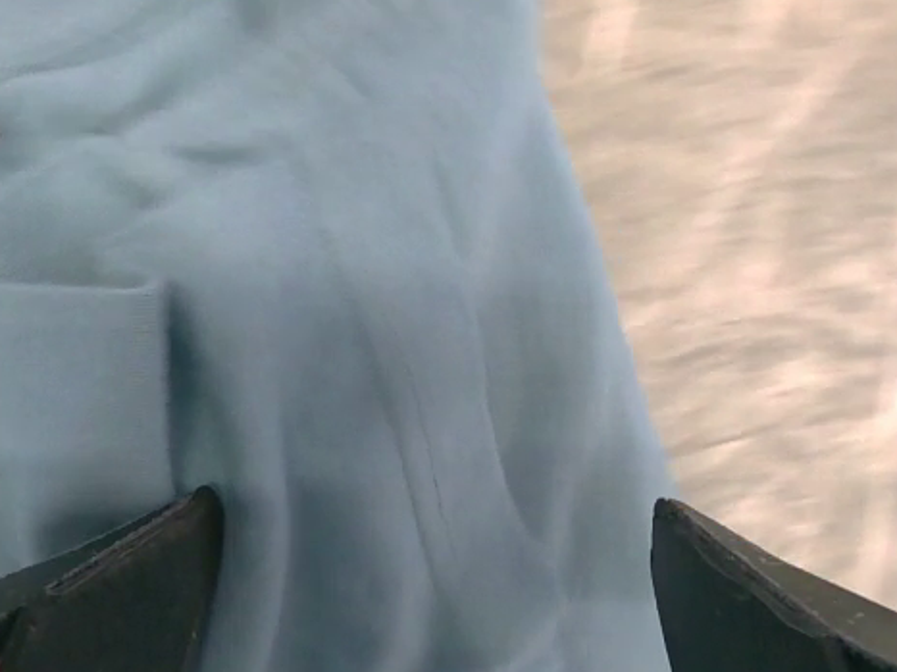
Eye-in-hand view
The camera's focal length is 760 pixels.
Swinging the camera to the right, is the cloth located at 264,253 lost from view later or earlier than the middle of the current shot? Earlier
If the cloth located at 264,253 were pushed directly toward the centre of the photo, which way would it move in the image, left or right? Right
